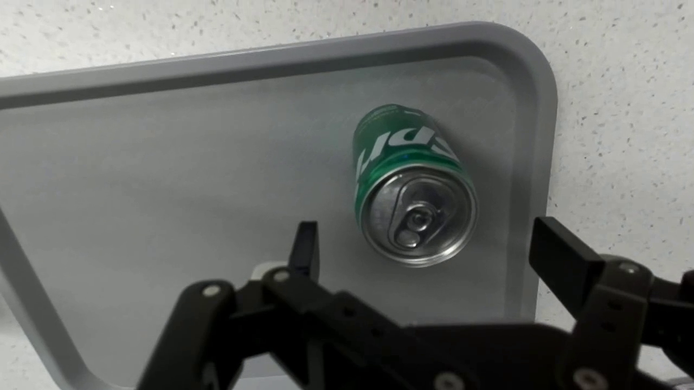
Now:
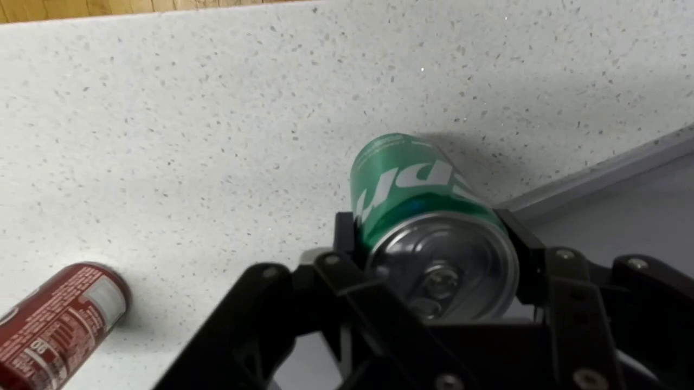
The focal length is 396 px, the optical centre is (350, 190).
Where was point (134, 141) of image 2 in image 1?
out of view
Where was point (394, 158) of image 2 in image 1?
moved
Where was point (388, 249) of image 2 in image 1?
moved
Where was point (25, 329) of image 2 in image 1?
out of view
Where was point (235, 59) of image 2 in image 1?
out of view
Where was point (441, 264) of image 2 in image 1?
moved
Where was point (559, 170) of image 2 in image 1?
[330, 33]
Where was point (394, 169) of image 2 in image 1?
moved
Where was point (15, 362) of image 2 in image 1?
out of view
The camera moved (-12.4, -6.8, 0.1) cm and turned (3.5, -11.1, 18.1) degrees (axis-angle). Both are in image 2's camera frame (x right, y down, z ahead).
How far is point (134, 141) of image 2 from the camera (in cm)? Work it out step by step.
Same point in image 1: out of view, so can't triangulate
Depth: about 25.9 cm
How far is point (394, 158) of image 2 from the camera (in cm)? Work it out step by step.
Same point in image 1: it moved, so can't triangulate
Depth: about 17.6 cm
